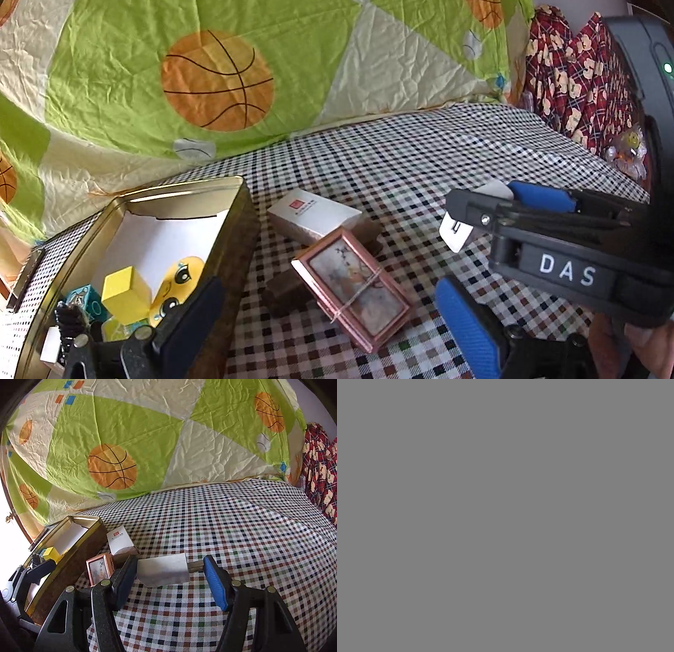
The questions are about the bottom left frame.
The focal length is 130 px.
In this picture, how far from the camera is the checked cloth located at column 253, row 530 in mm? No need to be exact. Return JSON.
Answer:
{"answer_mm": 196}
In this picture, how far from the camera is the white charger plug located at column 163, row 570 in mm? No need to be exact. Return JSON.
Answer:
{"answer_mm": 104}
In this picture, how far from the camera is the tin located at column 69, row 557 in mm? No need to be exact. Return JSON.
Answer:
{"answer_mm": 169}
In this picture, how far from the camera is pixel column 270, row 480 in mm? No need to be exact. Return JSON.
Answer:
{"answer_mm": 316}
